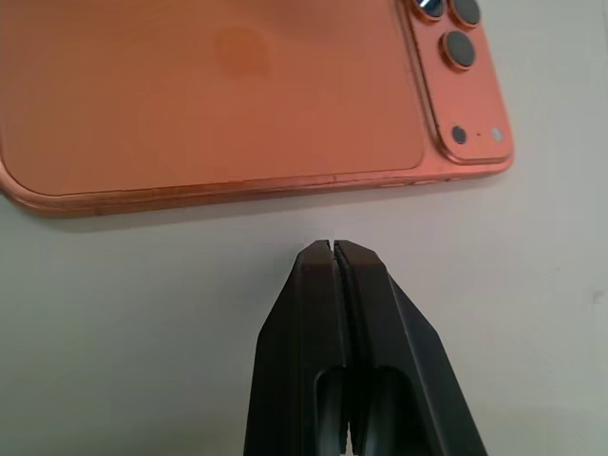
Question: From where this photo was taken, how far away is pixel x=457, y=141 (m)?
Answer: Close to 0.142 metres.

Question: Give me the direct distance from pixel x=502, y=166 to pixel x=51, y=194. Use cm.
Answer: Approximately 15.7 centimetres.

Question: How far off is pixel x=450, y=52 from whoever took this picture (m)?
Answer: Estimated at 0.148 metres.

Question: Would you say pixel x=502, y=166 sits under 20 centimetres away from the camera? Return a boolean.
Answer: True

